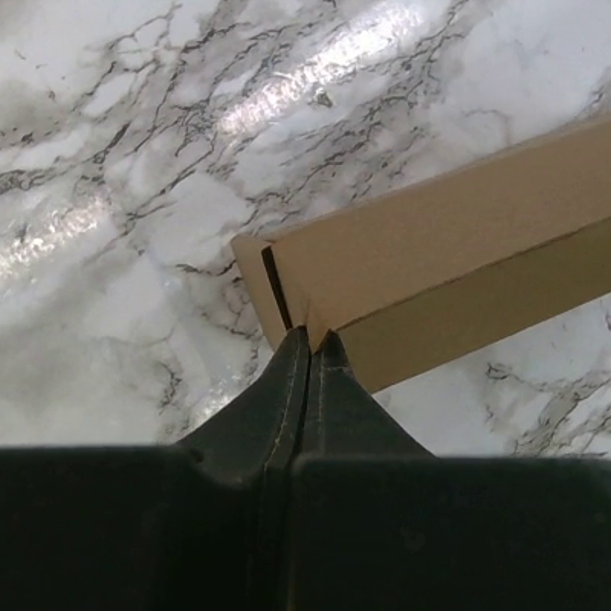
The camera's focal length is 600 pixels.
**Verify: TCP axis passes within 1.9cm of the cardboard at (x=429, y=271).**
no

